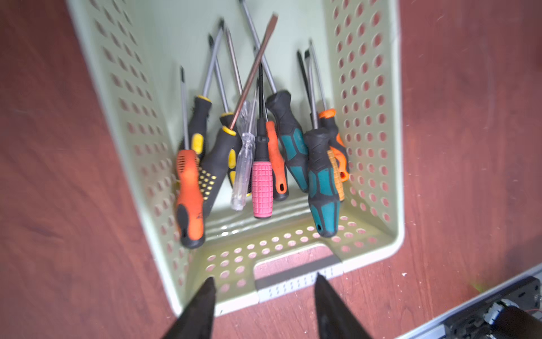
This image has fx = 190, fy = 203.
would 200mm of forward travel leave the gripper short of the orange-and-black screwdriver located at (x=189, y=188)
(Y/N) N
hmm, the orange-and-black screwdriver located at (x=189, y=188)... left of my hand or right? Left!
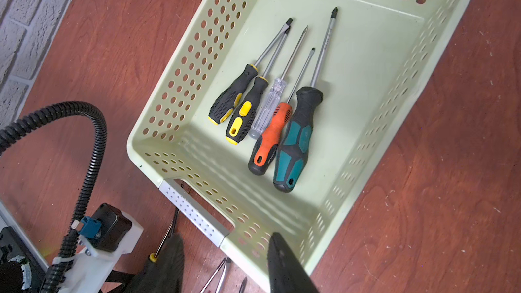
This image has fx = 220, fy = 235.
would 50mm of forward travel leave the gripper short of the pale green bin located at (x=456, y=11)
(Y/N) Y
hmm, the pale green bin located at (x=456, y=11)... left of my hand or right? Right!
